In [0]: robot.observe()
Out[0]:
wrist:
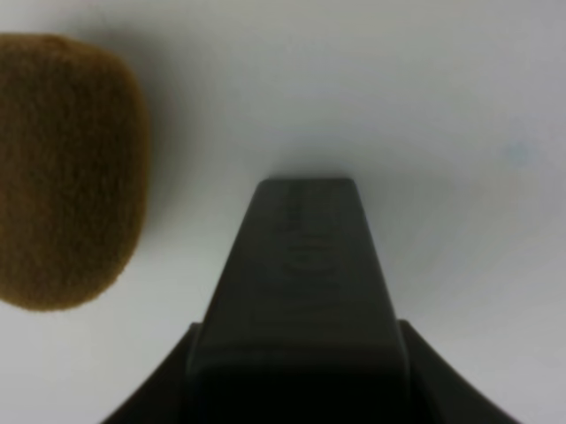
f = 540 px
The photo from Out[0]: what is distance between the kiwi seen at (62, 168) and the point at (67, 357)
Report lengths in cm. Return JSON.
{"result_cm": 10.4}
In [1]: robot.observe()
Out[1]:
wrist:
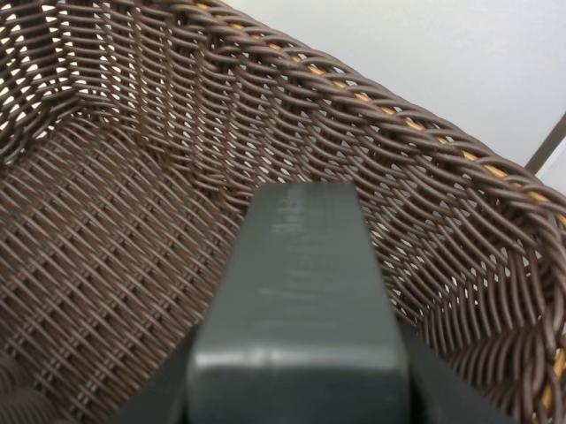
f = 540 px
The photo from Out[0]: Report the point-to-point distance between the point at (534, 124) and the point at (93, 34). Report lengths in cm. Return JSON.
{"result_cm": 14.7}
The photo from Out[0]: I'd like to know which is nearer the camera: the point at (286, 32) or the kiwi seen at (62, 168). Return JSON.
{"result": "kiwi seen at (62, 168)"}
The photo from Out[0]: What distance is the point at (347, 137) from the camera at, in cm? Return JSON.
{"result_cm": 18.2}
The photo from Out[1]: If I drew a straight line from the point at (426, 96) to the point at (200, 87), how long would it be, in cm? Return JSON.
{"result_cm": 10.5}
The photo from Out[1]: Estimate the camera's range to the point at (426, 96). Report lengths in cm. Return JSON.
{"result_cm": 23.9}
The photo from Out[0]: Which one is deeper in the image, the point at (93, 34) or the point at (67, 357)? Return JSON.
{"result": "point at (67, 357)"}
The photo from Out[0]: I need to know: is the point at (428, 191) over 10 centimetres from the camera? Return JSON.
{"result": true}
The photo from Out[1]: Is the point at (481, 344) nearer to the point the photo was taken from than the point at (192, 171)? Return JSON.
{"result": true}
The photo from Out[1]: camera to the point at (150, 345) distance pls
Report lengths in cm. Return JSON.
{"result_cm": 25.1}
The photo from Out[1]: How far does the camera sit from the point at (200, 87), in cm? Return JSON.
{"result_cm": 25.8}
